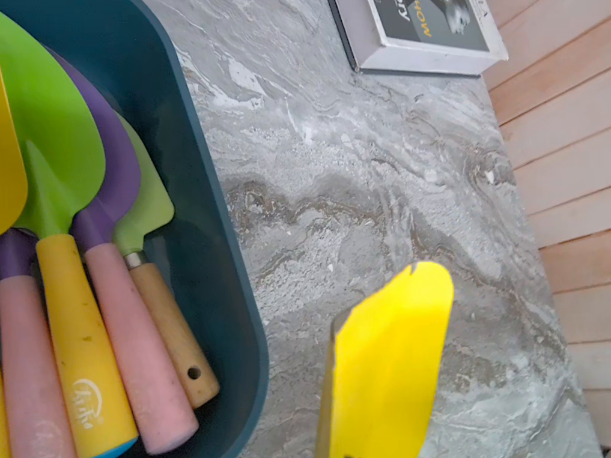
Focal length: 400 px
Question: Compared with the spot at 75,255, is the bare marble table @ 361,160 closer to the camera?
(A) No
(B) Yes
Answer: A

